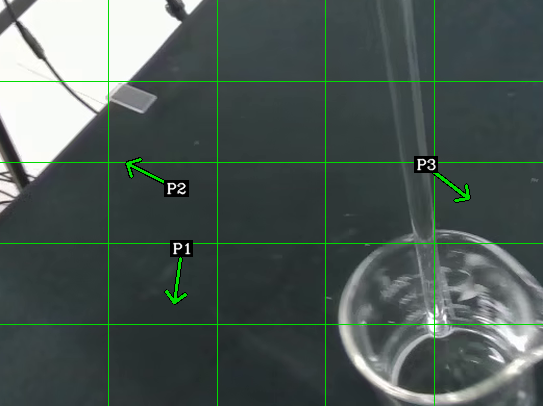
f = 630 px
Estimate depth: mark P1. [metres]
0.387 meters
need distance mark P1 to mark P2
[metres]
0.133 meters
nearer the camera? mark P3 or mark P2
Mark P3
